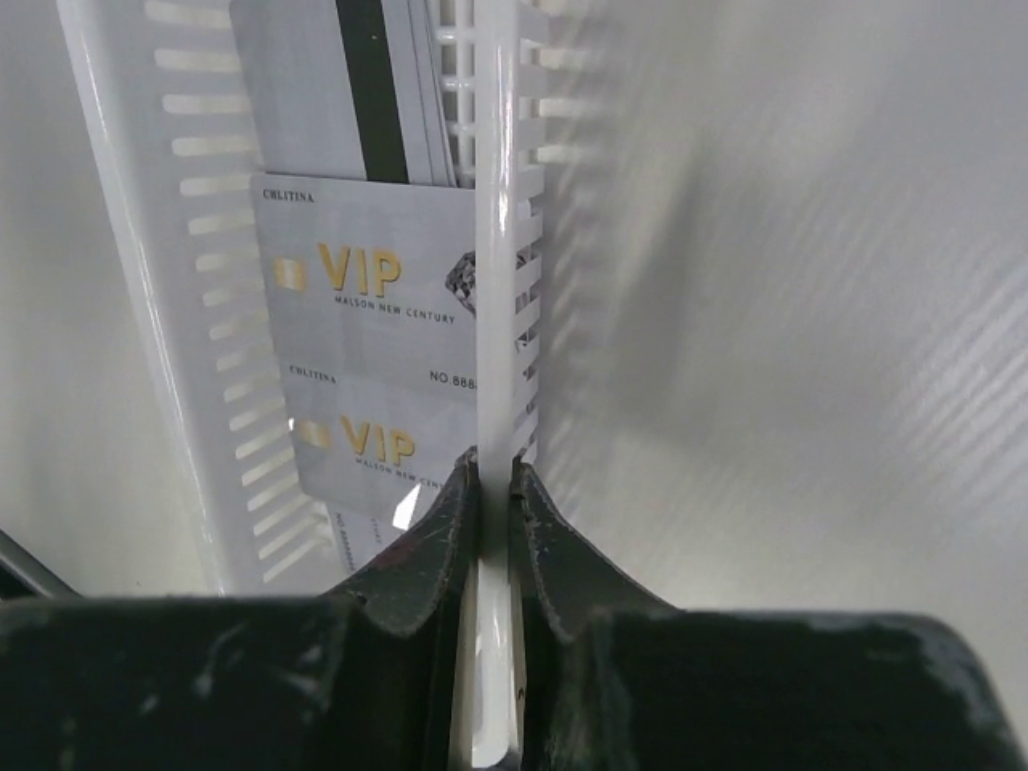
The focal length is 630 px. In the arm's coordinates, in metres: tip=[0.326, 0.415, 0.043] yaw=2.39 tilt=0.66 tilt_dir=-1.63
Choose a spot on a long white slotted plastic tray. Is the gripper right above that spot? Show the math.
Long white slotted plastic tray: pixel (163, 92)
Spot straight below the gripper: (535, 439)
Gap right in the picture ≈ -0.088 m
Gap up in the picture ≈ 0.084 m
Picture right, in the arm's axes = (cos(yaw), sin(yaw)) = (cos(2.39), sin(2.39)) = (-0.731, 0.683)
Picture up, in the arm's axes = (-sin(yaw), cos(yaw)) = (-0.683, -0.731)
Move = gap right × picture right + gap up × picture up = -0.088 × (-0.731, 0.683) + 0.084 × (-0.683, -0.731) = (0.007, -0.122) m
Goal = tip + move = (0.326, 0.415) + (0.007, -0.122) = (0.333, 0.293) m
Length of the move = √(0.007² + (-0.122)²) = 0.122 m
Lined up (within 0.02 m)? 0.122 ≥ 0.02, so no
